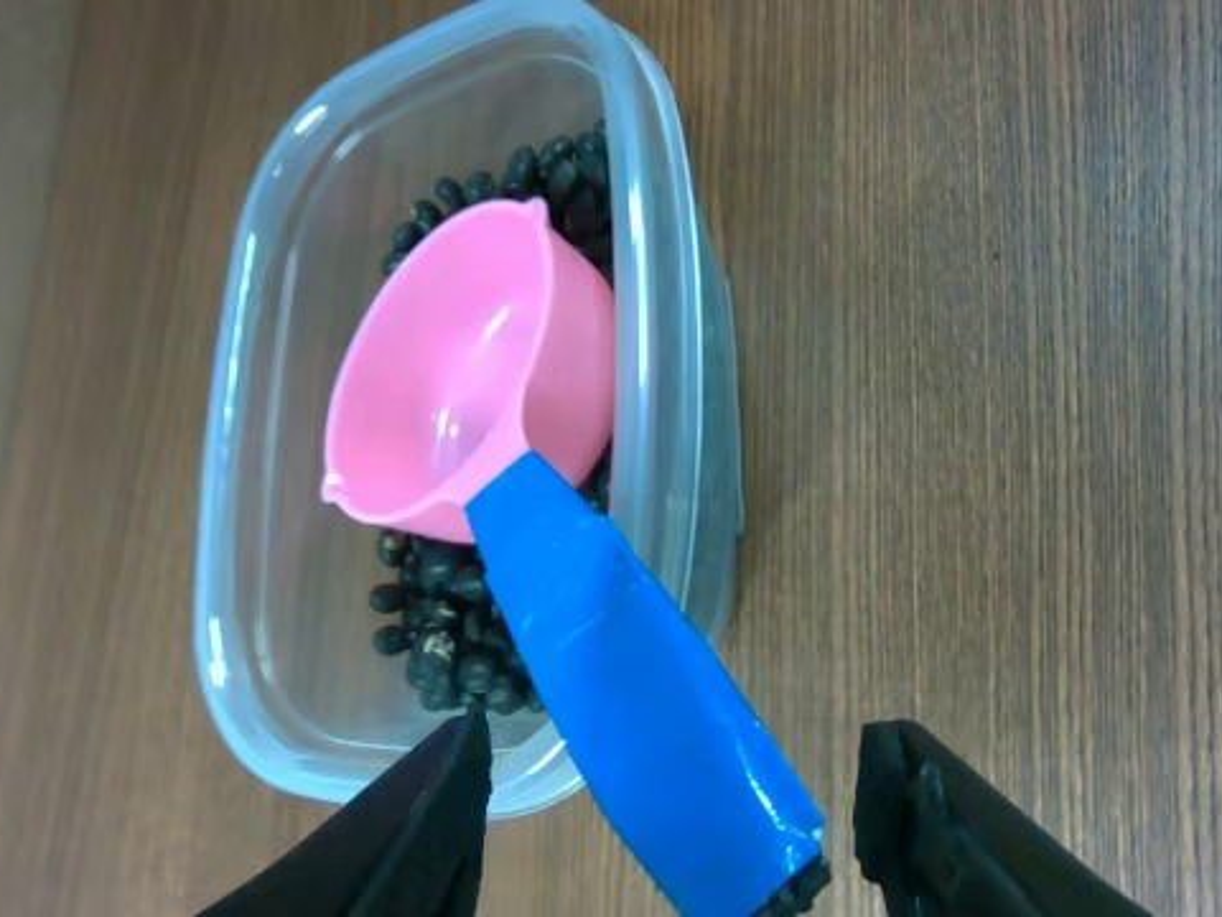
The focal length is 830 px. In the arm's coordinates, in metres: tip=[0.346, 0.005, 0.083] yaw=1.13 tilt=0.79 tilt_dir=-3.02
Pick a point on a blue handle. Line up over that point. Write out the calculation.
Blue handle: pixel (698, 788)
Going straight down, the gripper lands at: (699, 756)
Offset right in the picture ≈ 0.000 m
Offset up in the picture ≈ -0.003 m
Picture right, in the arm's axes = (cos(yaw), sin(yaw)) = (cos(1.13), sin(1.13)) = (0.427, 0.904)
Picture up, in the arm's axes = (-sin(yaw), cos(yaw)) = (-0.904, 0.427)
Move = offset right × picture right + offset up × picture up = 0.000 × (0.427, 0.904) + (-0.003) × (-0.904, 0.427) = (0.003, -0.001) m
Target = tip + move = (0.346, 0.005) + (0.003, -0.001) = (0.349, 0.004) m
Distance to move = √(0.003² + (-0.001)²) = 0.003 m
Lined up before moving (within 0.02 m)? 0.003 < 0.02, so yes
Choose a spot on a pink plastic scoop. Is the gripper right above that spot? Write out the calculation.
Pink plastic scoop: pixel (477, 373)
Going straight down, the gripper lands at: (699, 756)
Offset right in the picture ≈ -0.083 m
Offset up in the picture ≈ 0.075 m
Picture right, in the arm's axes = (cos(yaw), sin(yaw)) = (cos(1.13), sin(1.13)) = (0.427, 0.904)
Picture up, in the arm's axes = (-sin(yaw), cos(yaw)) = (-0.904, 0.427)
Move = offset right × picture right + offset up × picture up = -0.083 × (0.427, 0.904) + 0.075 × (-0.904, 0.427) = (-0.103, -0.043) m
Target = tip + move = (0.346, 0.005) + (-0.103, -0.043) = (0.243, -0.038) m
Distance to move = √((-0.103)² + (-0.043)²) = 0.112 m
Lined up (within 0.02 m)? 0.112 ≥ 0.02, so no
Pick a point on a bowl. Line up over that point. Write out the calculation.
Bowl: pixel (505, 77)
Going straight down, the gripper lands at: (699, 756)
Offset right in the picture ≈ -0.062 m
Offset up in the picture ≈ 0.134 m
Picture right, in the arm's axes = (cos(yaw), sin(yaw)) = (cos(1.13), sin(1.13)) = (0.427, 0.904)
Picture up, in the arm's axes = (-sin(yaw), cos(yaw)) = (-0.904, 0.427)
Move = offset right × picture right + offset up × picture up = -0.062 × (0.427, 0.904) + 0.134 × (-0.904, 0.427) = (-0.148, 0.001) m
Target = tip + move = (0.346, 0.005) + (-0.148, 0.001) = (0.198, 0.006) m
Distance to move = √((-0.148)² + 0.001²) = 0.148 m
Lined up before moving (within 0.02 m)? 0.148 ≥ 0.02, so no
